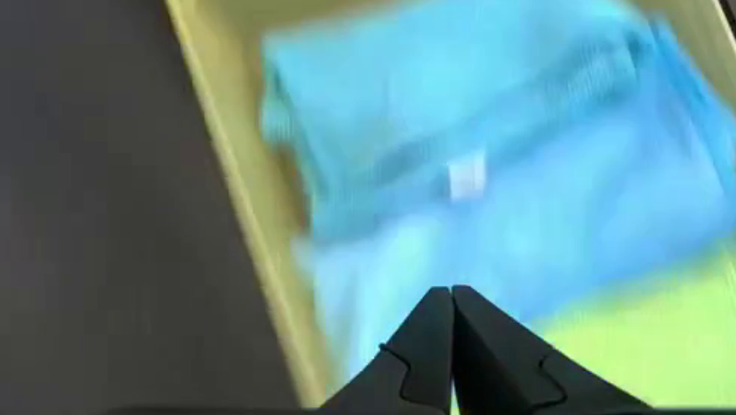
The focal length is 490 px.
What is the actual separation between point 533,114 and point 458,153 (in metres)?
0.033

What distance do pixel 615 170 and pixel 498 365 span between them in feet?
0.486

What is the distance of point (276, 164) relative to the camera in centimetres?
20.6

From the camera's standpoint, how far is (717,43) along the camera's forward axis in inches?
6.95

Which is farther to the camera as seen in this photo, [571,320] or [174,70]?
[174,70]

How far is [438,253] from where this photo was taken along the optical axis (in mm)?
190

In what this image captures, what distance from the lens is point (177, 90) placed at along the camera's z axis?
243 millimetres

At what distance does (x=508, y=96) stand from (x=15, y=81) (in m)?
0.231

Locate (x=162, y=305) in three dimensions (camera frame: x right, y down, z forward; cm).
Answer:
(-9.5, 4.5, 23.2)

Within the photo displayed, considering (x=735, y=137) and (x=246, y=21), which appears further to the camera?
(x=246, y=21)

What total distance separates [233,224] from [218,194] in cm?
1.6

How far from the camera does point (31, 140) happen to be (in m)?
0.243

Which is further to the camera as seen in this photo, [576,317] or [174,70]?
[174,70]

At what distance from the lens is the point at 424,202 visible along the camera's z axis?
0.192 metres

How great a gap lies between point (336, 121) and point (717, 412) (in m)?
0.181

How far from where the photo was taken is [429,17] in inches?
8.72

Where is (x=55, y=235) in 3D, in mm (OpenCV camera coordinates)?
(-146, 13, 238)

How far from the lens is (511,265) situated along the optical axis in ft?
0.616

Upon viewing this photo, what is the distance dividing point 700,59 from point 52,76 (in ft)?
0.944

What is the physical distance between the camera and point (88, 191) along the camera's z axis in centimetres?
23.9

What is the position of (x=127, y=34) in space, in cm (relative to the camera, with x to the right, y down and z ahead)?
(-11.6, -8.4, 24.7)
